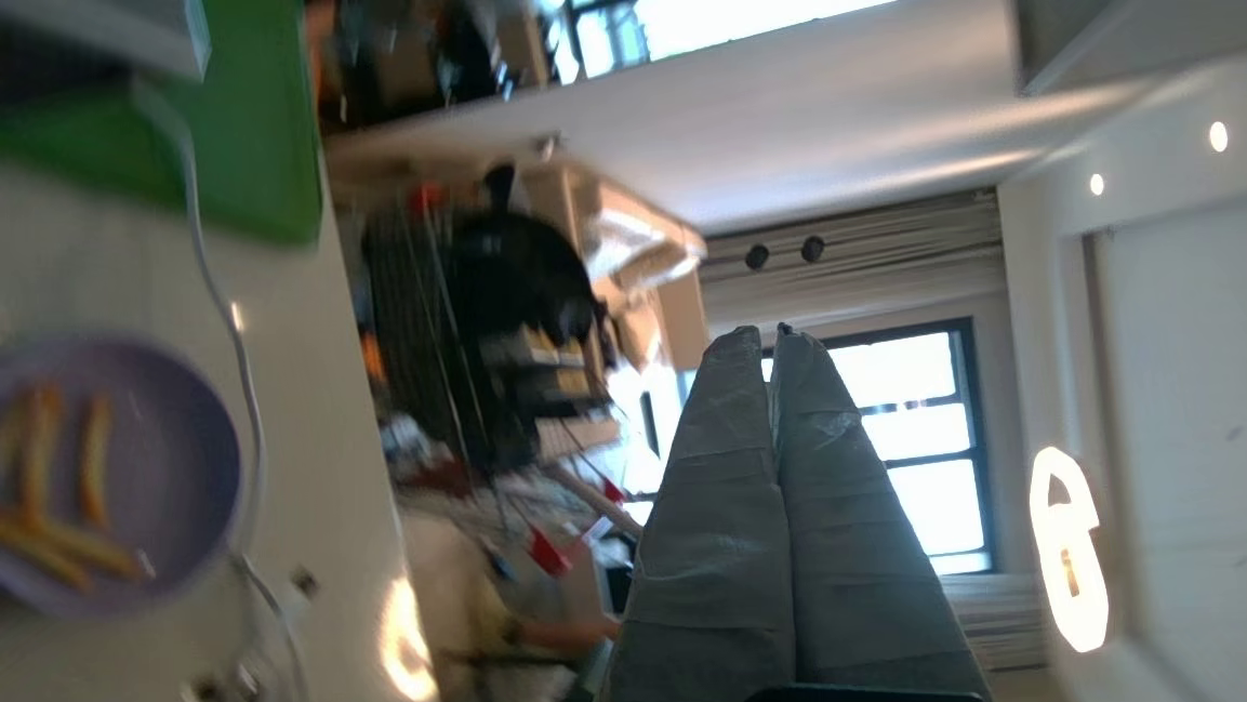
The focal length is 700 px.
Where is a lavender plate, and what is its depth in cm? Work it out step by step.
Position in the image: (175, 450)
Endpoints: (120, 336), (120, 613)
Apparent span = 613 − 336 = 277 px
Real span ≈ 19.9 cm
Depth = focal length × real span ÷ apparent span = 700 × 19.9 ÷ 277 = 50.3 cm
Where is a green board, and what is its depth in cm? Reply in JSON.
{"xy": [79, 133], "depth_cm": 51.5}
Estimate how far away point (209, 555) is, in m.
0.55
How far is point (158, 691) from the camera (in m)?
0.51
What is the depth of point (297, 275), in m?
0.71
